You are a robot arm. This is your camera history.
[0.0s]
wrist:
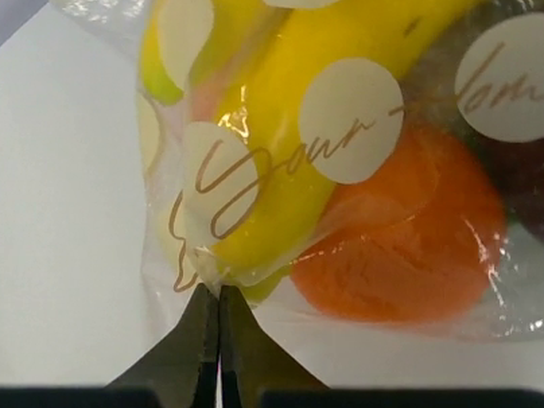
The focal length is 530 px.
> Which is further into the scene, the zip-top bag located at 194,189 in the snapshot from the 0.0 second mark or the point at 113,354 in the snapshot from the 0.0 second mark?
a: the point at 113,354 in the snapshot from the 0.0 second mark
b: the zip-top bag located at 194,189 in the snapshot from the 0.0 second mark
a
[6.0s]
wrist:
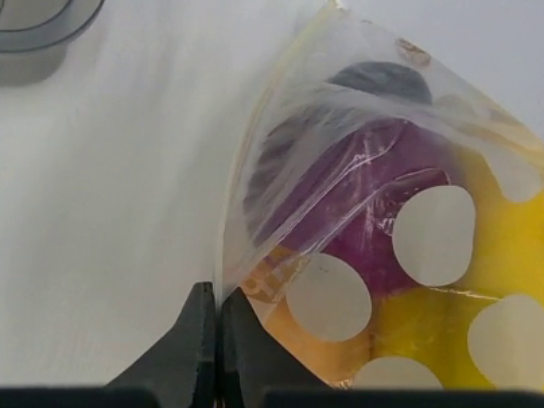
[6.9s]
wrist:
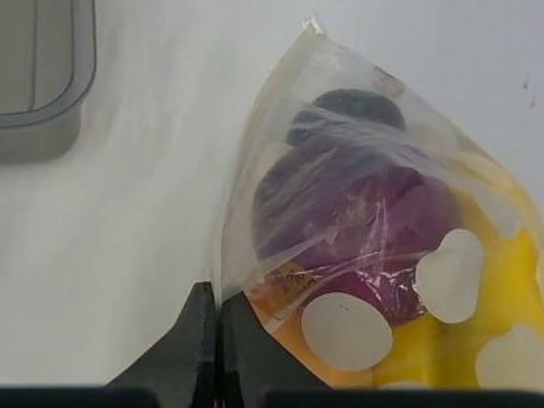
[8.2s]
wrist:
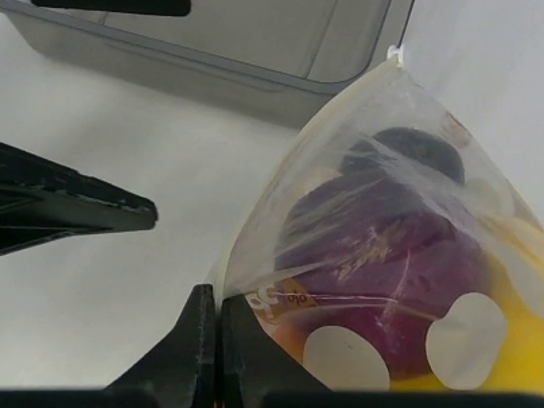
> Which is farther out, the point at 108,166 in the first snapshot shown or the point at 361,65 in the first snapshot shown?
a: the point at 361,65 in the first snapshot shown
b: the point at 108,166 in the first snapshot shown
b
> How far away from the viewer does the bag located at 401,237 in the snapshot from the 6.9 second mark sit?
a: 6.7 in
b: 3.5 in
a
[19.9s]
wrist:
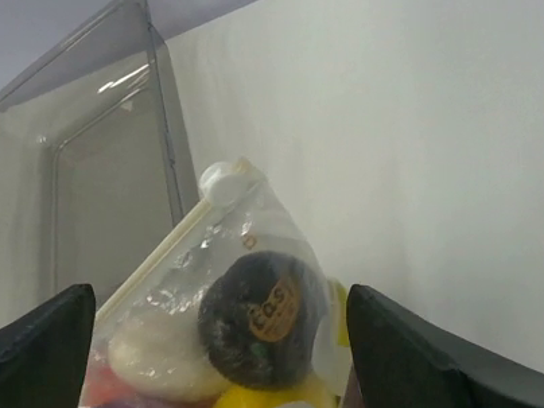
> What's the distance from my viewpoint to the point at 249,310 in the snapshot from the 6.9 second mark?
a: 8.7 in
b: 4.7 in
b
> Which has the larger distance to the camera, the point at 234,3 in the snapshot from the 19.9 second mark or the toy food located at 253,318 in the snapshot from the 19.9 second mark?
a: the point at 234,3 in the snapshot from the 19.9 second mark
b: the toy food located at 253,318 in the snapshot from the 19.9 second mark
a
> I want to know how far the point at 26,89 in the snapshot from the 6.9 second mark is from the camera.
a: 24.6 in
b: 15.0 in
b
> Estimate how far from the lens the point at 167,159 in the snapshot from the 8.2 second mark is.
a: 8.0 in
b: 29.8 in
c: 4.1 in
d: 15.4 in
d
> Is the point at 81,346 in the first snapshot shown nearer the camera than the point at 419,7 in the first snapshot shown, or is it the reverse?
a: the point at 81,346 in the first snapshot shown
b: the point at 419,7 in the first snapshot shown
b
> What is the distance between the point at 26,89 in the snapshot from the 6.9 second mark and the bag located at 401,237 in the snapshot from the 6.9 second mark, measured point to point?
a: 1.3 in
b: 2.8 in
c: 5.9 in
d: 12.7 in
d
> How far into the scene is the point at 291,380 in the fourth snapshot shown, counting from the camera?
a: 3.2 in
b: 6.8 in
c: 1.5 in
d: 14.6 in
a
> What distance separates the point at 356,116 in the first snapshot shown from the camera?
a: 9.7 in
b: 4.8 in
b
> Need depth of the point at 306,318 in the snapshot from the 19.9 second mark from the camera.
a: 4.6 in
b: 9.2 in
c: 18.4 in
b
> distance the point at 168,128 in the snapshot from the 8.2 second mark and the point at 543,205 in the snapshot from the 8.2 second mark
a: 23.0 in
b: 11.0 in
b
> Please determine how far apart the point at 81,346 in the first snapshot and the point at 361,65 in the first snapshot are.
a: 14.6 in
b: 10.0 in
b
